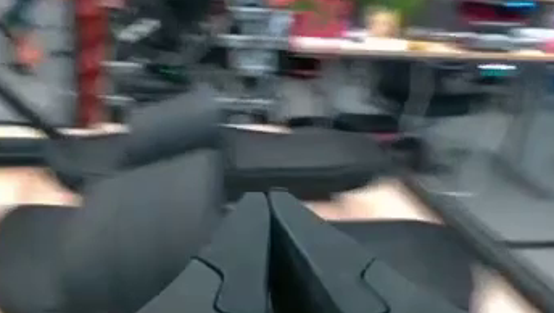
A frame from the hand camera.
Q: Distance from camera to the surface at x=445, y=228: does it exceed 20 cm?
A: yes
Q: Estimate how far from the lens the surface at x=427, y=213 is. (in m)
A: around 0.72 m
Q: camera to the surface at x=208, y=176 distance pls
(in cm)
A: around 27 cm
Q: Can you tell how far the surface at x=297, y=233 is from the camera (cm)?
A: around 8 cm
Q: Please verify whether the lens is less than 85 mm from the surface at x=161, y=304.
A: yes
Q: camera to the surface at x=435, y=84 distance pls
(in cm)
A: around 267 cm
